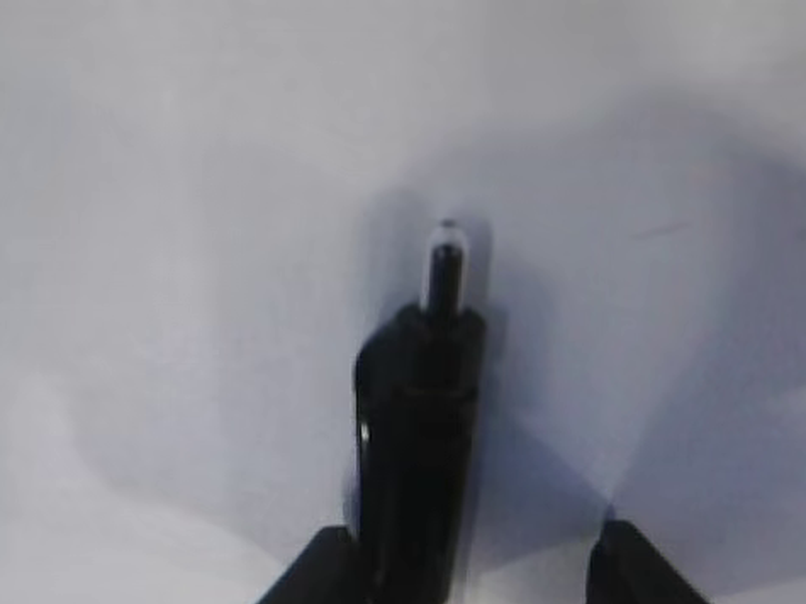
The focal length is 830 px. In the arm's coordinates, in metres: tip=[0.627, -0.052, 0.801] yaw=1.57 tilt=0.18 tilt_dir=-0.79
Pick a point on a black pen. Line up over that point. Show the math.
Black pen: pixel (418, 441)
Where the gripper would land: (467, 550)
Gap right in the picture ≈ -0.006 m
Gap up in the picture ≈ 0.023 m
Picture right, in the arm's axes = (cos(yaw), sin(yaw)) = (cos(1.57), sin(1.57)) = (0.001, 1.000)
Picture up, in the arm's axes = (-sin(yaw), cos(yaw)) = (-1.000, 0.001)
Move = gap right · picture right + gap up · picture up = -0.006 · (0.001, 1.000) + 0.023 · (-1.000, 0.001) = (-0.023, -0.006) m
Target = tip + move = (0.627, -0.052) + (-0.023, -0.006) = (0.604, -0.058) m
Length of the move = √((-0.023)² + (-0.006)²) = 0.024 m
Already lined up (within 0.02 m)? 0.024 ≥ 0.02, so no
